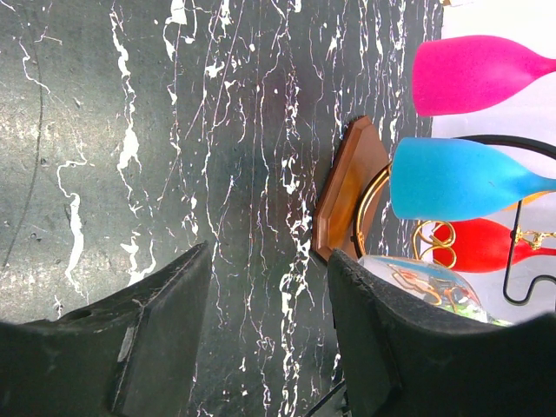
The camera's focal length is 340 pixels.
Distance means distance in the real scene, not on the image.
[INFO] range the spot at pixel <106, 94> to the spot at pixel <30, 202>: 80 millimeters
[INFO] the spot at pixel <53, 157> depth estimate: 197 millimeters
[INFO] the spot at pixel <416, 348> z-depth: 56 millimeters
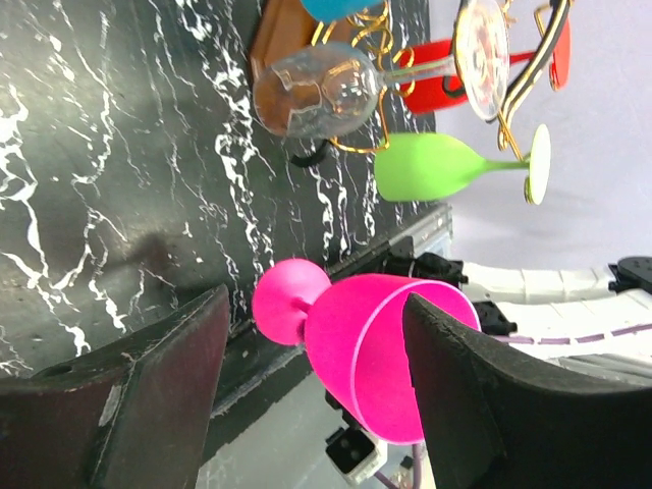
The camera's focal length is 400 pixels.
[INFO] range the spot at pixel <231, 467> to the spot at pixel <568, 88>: 785 millimeters
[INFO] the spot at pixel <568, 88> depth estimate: 677 millimeters
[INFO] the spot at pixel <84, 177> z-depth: 323 millimeters
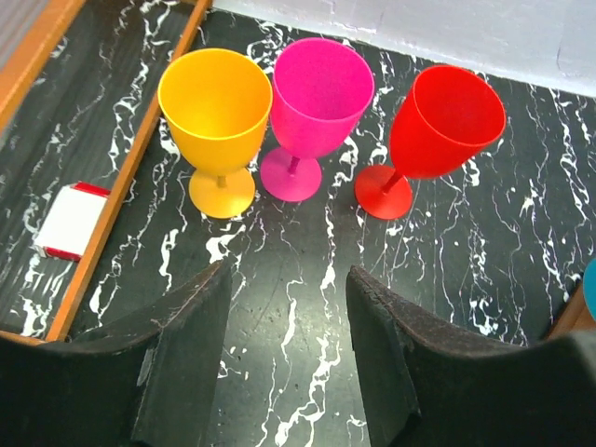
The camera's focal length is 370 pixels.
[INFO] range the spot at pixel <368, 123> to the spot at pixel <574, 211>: 305 millimeters
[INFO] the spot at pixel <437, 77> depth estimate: 324 millimeters
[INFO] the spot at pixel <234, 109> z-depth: 330 millimeters
